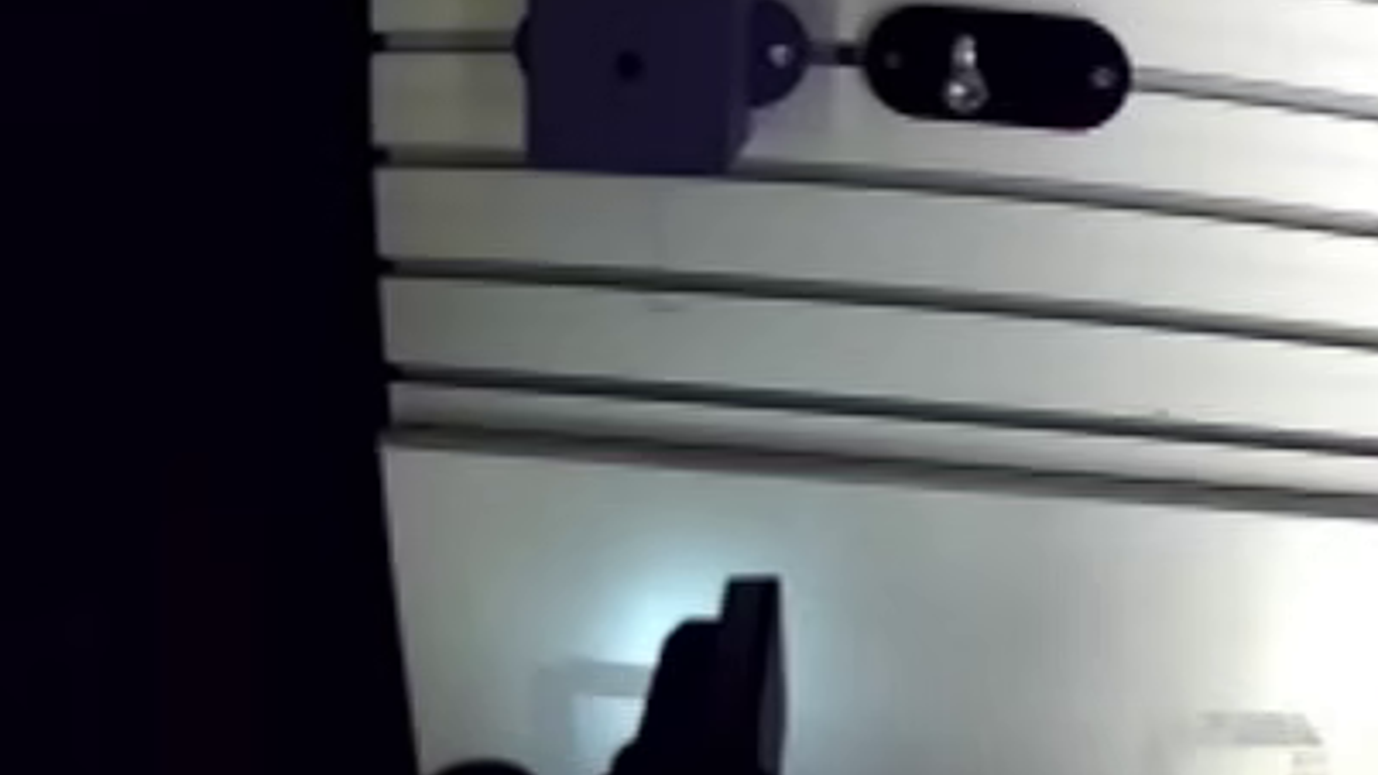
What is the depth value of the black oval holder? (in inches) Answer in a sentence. The scene depth at the black oval holder is 19.5 in.
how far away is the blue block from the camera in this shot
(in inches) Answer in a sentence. The blue block appears at a camera distance of 17.5 in.
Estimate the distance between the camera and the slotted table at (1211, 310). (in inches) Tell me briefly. The slotted table is at a depth of 21.4 in.
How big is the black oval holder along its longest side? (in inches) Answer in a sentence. In real life, the black oval holder is about 4.4 in long.
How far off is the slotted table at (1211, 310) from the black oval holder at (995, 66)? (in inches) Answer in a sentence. Between the black oval holder and the slotted table, the distance is 5.5 in.
